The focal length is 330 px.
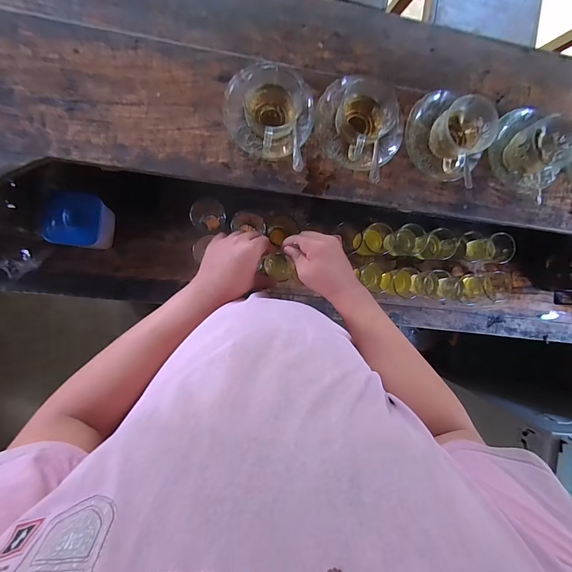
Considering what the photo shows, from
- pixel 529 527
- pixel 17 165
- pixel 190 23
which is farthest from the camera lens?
pixel 190 23

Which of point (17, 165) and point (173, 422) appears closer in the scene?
point (173, 422)

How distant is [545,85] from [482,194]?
1.312 feet

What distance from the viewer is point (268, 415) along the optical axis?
27.4 centimetres

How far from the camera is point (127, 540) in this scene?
180mm

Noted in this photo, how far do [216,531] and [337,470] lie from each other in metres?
0.087

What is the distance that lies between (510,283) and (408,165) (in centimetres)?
38.9

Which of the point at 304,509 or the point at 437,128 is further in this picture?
the point at 437,128

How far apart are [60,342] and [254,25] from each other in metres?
1.325

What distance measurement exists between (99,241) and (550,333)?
3.097 ft

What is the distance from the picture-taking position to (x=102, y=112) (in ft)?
1.599

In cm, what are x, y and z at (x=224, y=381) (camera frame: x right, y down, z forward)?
(-5.6, 8.7, 29.9)

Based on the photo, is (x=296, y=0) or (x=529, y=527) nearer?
(x=529, y=527)

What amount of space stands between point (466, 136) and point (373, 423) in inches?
18.99

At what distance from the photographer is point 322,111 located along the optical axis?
0.508 meters

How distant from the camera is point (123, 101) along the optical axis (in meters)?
0.491

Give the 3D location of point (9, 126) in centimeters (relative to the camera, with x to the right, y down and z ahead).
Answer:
(-39.8, -23.0, 47.2)

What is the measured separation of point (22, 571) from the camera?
6.72 inches

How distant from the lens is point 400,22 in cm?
68.0

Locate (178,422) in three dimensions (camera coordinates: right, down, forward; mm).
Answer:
(-83, 105, 253)

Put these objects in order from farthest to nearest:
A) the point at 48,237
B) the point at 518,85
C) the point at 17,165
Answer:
the point at 518,85, the point at 48,237, the point at 17,165

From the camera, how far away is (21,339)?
127.4cm

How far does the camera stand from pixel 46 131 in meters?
0.478
